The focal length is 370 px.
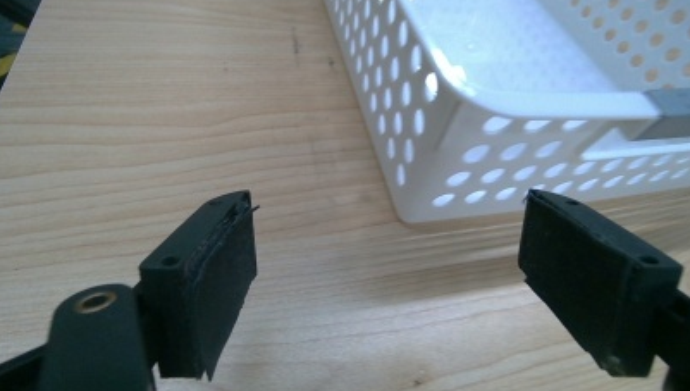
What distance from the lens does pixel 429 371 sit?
0.137 meters

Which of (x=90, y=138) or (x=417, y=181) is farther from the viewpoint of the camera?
(x=90, y=138)

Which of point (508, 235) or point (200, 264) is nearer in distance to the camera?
point (200, 264)

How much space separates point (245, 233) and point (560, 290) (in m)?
0.074

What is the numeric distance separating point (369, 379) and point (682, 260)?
0.559 ft

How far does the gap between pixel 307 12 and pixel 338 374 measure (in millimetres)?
233

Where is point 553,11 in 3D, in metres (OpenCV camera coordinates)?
(0.174, -0.153, 0.305)

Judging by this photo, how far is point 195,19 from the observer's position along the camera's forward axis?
0.785 ft

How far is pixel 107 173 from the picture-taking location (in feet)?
0.546

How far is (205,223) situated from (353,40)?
156 millimetres

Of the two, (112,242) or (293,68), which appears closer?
(112,242)

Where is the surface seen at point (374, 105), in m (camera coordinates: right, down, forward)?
(0.014, -0.044, 0.181)

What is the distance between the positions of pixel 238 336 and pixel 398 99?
0.108m

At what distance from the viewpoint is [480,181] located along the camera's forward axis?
14.6 centimetres

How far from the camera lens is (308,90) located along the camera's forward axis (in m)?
0.216

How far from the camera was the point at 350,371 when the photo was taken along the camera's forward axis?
13.4 cm

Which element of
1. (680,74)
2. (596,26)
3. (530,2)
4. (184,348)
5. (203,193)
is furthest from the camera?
(530,2)

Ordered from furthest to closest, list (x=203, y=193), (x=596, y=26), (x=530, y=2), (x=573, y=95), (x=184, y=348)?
(x=530, y=2) → (x=596, y=26) → (x=203, y=193) → (x=573, y=95) → (x=184, y=348)

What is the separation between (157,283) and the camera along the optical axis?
6.5 centimetres

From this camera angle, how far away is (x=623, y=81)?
0.253 m

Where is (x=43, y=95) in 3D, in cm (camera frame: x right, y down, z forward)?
(-15.1, -5.0, 18.7)

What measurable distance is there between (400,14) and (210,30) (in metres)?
0.152

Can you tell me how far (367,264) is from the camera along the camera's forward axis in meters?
0.158
